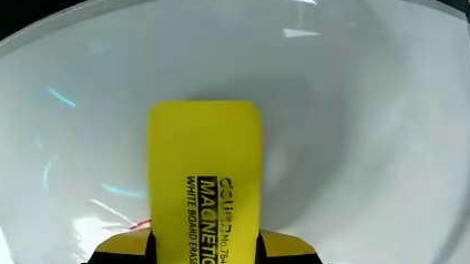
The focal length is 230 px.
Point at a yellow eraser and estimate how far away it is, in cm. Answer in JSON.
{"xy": [203, 142], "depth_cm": 9.1}
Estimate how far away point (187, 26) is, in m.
0.126
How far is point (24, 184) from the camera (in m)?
0.117
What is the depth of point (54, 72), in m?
0.122
